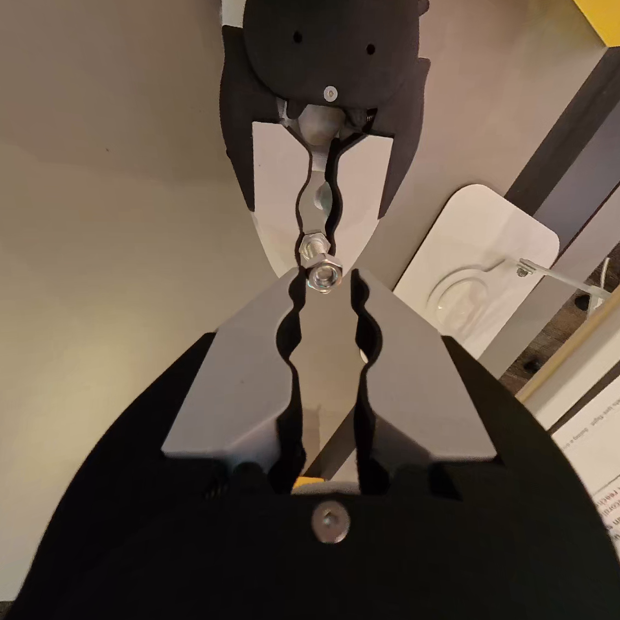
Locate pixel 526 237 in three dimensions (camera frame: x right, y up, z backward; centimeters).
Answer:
(23.6, 8.0, -32.8)

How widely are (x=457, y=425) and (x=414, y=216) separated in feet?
0.888

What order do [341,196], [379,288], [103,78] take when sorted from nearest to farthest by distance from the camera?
[379,288]
[341,196]
[103,78]

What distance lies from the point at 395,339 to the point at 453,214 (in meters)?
0.263

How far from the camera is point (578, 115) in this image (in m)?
0.277

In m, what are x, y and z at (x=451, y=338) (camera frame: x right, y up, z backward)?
(0.042, -0.008, -0.092)

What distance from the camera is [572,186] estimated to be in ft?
1.020

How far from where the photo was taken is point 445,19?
22.8cm

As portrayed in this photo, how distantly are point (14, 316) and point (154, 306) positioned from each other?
10.9cm

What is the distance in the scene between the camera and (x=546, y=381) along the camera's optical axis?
8.11 inches

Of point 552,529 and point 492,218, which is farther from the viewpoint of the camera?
point 492,218

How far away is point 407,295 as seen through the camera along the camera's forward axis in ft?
1.112

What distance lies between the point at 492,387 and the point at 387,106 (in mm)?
131

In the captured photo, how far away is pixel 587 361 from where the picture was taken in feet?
0.587

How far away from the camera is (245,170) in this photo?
151 mm

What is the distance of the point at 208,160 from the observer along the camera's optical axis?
0.252 m

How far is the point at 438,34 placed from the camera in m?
0.232

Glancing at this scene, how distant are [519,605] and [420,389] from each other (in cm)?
4.0

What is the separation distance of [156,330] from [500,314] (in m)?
0.386

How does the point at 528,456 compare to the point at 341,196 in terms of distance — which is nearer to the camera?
the point at 528,456

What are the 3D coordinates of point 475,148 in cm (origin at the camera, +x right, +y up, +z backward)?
(15.2, 14.9, -27.7)

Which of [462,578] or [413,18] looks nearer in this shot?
[462,578]

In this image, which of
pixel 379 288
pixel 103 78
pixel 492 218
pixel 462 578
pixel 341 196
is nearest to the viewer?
pixel 462 578
